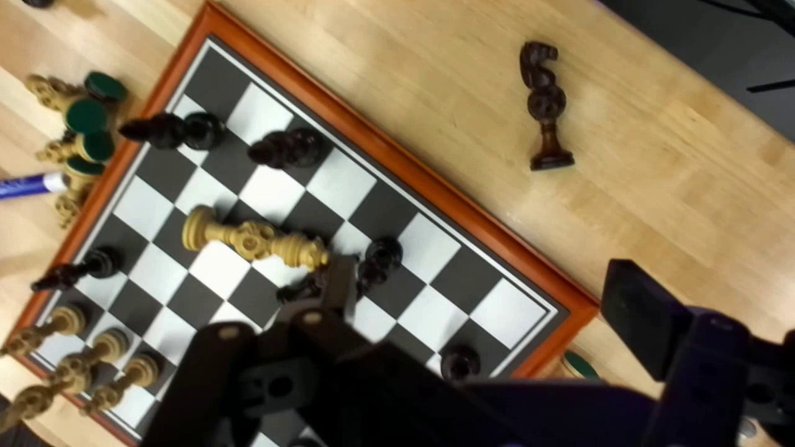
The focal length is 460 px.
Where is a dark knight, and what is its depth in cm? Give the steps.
Pixel: (546, 105)
Endpoints: (539, 41), (552, 168)
Span in the image = √((552 - 539)² + (168 - 41)²) = 128 px
True span ≈ 8.7 cm
Depth = focal length · true span / span in the image = 460 · 8.7 / 128 = 31.3 cm
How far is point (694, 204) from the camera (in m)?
0.326
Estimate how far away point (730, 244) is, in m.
0.328
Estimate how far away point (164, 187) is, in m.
0.371
